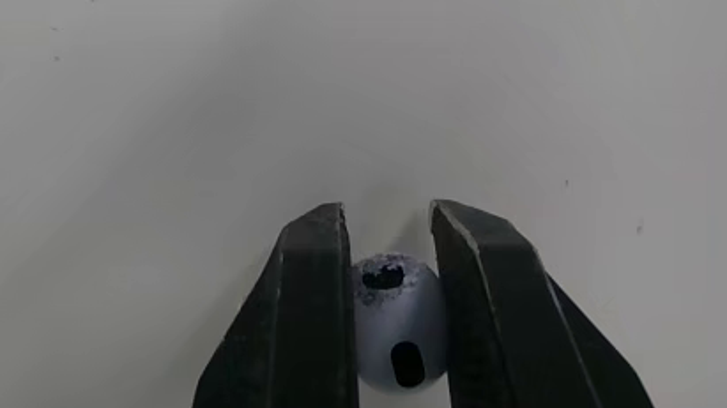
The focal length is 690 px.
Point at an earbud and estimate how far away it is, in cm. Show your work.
Position in the image: (400, 306)
Opposite edges: (397, 256), (403, 391)
Span in the image = sqrt((403 - 397)^2 + (391 - 256)^2) = 135 px
Physical span ≈ 1.8 cm
Depth = focal length * physical span / span in the image = 690 * 1.8 / 135 = 9.2 cm
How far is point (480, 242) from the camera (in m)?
0.082
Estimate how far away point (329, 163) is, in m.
0.115
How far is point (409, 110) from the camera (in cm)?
11.6
